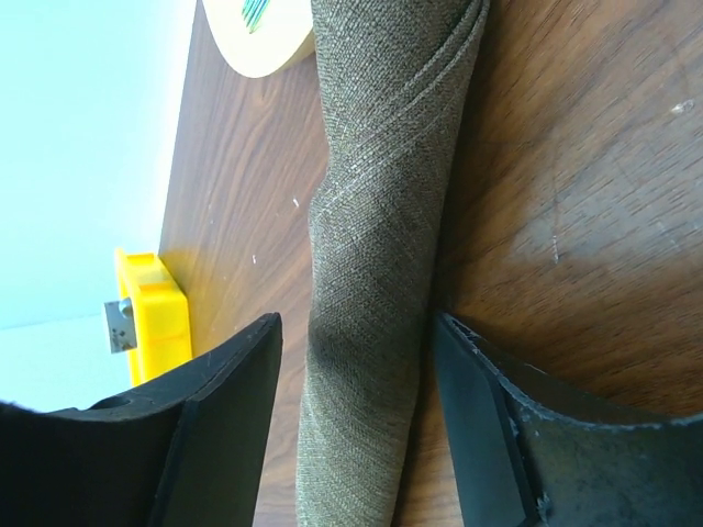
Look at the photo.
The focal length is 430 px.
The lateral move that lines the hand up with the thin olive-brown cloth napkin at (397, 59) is 1.0 cm right.
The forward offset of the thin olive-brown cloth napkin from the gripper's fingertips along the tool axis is 2.5 cm.
